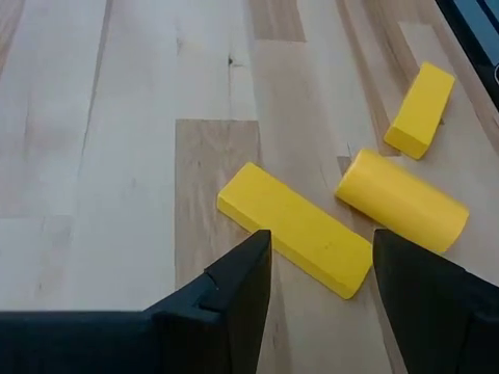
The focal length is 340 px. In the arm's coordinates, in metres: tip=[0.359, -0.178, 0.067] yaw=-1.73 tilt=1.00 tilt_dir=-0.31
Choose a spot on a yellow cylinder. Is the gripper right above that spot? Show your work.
Yellow cylinder: at (402, 201)
Where the gripper would land: (287, 299)
Error right in the picture: about 0.048 m
Error up in the picture: about 0.040 m
Picture right, in the arm's axes = (cos(yaw), sin(yaw)) = (cos(-1.73), sin(-1.73)) = (-0.159, -0.987)
Picture up, in the arm's axes = (-sin(yaw), cos(yaw)) = (0.987, -0.159)
Move = error right * picture right + error up * picture up = 0.048 * (-0.159, -0.987) + 0.040 * (0.987, -0.159) = (0.032, -0.054) m
New position = tip + move = (0.359, -0.178) + (0.032, -0.054) = (0.391, -0.232) m
Length of the move = sqrt(0.032^2 + (-0.054)^2) = 0.063 m
Lined up (within 0.02 m)? 0.063 >= 0.02, so no
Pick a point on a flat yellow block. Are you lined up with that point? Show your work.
Flat yellow block: at (292, 229)
Where the gripper would land: (287, 299)
Error right in the picture: about -0.002 m
Error up in the picture: about 0.026 m
Picture right, in the arm's axes = (cos(yaw), sin(yaw)) = (cos(-1.73), sin(-1.73)) = (-0.159, -0.987)
Picture up, in the arm's axes = (-sin(yaw), cos(yaw)) = (0.987, -0.159)
Move = error right * picture right + error up * picture up = -0.002 * (-0.159, -0.987) + 0.026 * (0.987, -0.159) = (0.026, -0.002) m
New position = tip + move = (0.359, -0.178) + (0.026, -0.002) = (0.385, -0.180) m
Length of the move = sqrt(0.026^2 + (-0.002)^2) = 0.026 m
Lined up (within 0.02 m)? 0.026 >= 0.02, so no
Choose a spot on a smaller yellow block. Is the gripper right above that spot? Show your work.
Smaller yellow block: at (419, 109)
Where the gripper would land: (287, 299)
Error right in the picture: about 0.078 m
Error up in the picture: about 0.116 m
Picture right, in the arm's axes = (cos(yaw), sin(yaw)) = (cos(-1.73), sin(-1.73)) = (-0.159, -0.987)
Picture up, in the arm's axes = (-sin(yaw), cos(yaw)) = (0.987, -0.159)
Move = error right * picture right + error up * picture up = 0.078 * (-0.159, -0.987) + 0.116 * (0.987, -0.159) = (0.102, -0.095) m
New position = tip + move = (0.359, -0.178) + (0.102, -0.095) = (0.461, -0.273) m
Length of the move = sqrt(0.102^2 + (-0.095)^2) = 0.139 m
Lined up (within 0.02 m)? 0.139 >= 0.02, so no
